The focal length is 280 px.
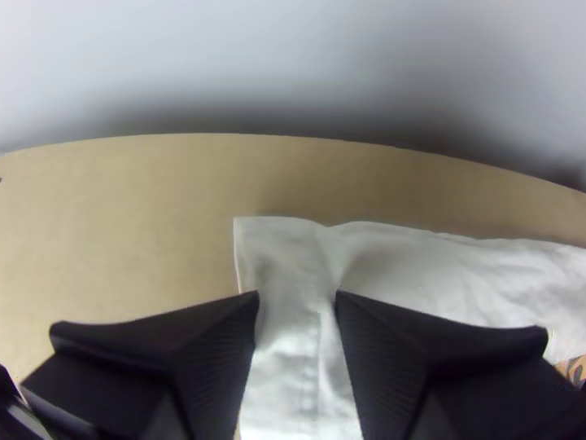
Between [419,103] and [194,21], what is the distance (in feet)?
0.765

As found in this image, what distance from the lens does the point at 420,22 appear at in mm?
174

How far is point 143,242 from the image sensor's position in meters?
0.124

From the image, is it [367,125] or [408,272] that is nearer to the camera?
[408,272]

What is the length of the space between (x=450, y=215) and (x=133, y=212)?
7.10 inches

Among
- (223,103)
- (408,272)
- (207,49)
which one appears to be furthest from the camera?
(223,103)

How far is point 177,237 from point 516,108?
376 millimetres

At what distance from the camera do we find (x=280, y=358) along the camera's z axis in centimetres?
10.7

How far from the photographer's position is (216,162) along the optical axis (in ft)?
0.481

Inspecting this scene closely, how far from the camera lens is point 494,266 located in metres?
0.131

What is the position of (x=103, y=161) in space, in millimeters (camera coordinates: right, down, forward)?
(-114, -36, 139)

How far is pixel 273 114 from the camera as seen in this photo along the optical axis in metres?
0.279

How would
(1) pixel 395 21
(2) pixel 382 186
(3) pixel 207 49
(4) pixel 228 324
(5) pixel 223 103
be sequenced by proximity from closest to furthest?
(4) pixel 228 324 < (2) pixel 382 186 < (1) pixel 395 21 < (3) pixel 207 49 < (5) pixel 223 103

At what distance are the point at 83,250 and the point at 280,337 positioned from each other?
110mm

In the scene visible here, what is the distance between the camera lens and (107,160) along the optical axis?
140 millimetres

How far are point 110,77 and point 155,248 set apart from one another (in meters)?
0.214

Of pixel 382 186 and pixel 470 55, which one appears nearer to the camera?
pixel 382 186

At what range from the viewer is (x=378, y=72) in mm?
230

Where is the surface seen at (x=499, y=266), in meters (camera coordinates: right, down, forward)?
(0.122, 0.027, 0.131)

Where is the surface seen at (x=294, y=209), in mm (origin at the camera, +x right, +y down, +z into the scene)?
(1, -6, 141)

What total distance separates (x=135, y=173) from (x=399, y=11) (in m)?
0.226

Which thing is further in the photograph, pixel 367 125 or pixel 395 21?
pixel 367 125

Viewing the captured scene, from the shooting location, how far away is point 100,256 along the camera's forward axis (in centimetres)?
11.7
